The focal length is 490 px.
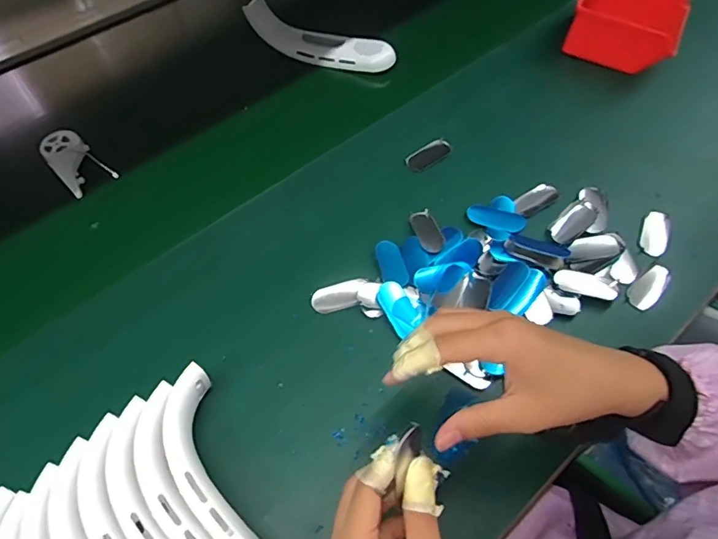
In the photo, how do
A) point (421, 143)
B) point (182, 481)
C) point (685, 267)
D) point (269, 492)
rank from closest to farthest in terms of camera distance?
point (182, 481)
point (269, 492)
point (685, 267)
point (421, 143)

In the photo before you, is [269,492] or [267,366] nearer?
[269,492]

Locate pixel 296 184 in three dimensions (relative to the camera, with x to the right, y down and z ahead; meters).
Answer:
(-0.066, -0.090, 0.519)

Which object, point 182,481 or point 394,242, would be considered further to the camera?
point 394,242

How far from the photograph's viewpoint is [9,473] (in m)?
0.354

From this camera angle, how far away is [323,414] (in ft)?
1.367

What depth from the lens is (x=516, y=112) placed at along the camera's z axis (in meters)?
0.575

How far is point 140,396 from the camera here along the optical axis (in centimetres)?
38.5

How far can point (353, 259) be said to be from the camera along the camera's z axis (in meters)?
0.488

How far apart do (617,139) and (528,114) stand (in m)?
0.104

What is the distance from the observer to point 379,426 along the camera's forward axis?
0.410 m

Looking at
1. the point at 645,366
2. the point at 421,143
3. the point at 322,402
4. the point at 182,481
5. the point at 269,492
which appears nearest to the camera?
the point at 645,366

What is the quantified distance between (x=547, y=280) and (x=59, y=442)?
431 millimetres

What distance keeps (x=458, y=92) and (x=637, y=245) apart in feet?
0.887

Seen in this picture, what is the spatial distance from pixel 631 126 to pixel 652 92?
79mm

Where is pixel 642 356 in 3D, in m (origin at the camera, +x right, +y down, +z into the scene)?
(0.183, 0.056, 0.319)

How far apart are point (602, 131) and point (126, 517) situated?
0.599 m

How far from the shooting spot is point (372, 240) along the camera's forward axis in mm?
500

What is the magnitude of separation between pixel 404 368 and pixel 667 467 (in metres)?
0.215

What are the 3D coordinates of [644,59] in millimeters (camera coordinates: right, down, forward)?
(347, -255, 599)

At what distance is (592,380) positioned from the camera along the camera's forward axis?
0.969 ft

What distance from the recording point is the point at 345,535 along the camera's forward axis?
265mm

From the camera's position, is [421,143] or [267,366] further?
[421,143]
